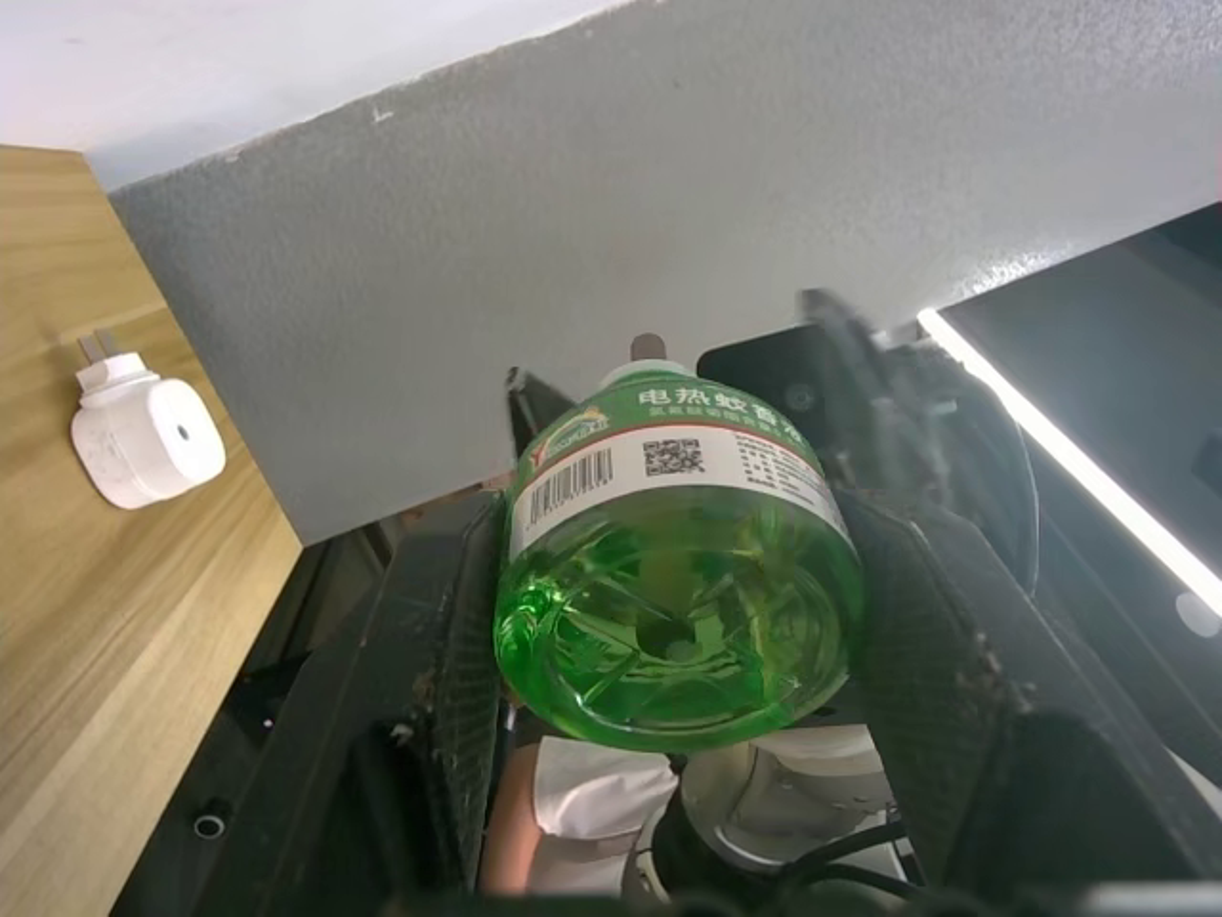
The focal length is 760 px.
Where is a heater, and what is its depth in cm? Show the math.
Pixel: (144, 432)
Edges: (105, 357), (175, 497)
Size in the image = sqrt((175 - 105)^2 + (497 - 357)^2) = 157 px
True size: about 7.4 cm
Distance from the camera = focal length * true size / size in the image = 760 * 7.4 / 157 = 35.8 cm
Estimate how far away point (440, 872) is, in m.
0.07
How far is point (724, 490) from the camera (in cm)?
7.6
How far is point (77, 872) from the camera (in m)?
0.27
